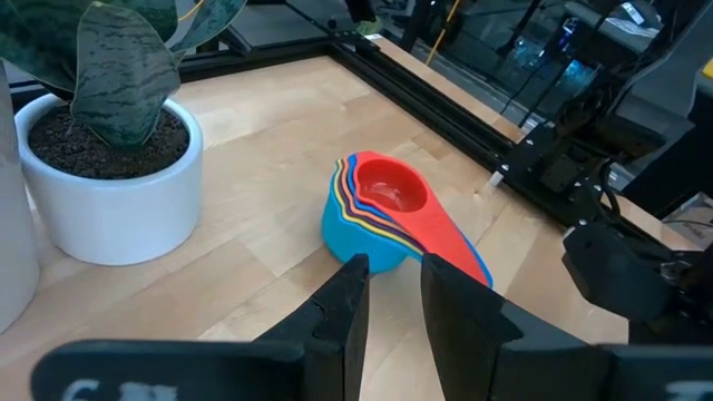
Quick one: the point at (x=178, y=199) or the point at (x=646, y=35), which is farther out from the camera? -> point at (x=646, y=35)
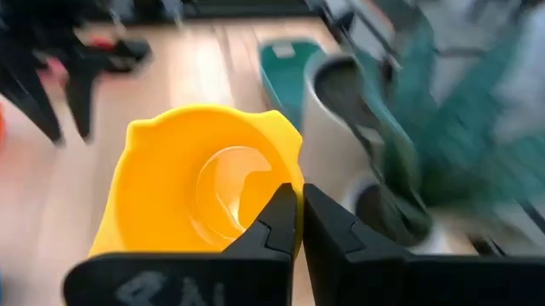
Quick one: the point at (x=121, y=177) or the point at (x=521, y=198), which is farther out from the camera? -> point at (x=521, y=198)
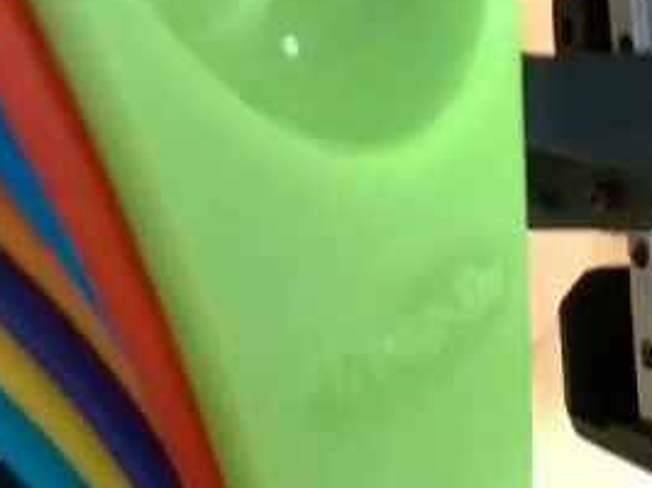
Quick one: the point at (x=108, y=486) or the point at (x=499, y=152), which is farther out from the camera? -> point at (x=499, y=152)
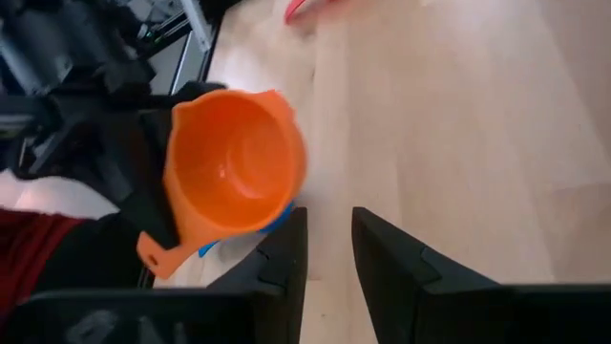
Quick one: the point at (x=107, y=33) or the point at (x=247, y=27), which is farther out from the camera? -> point at (x=247, y=27)
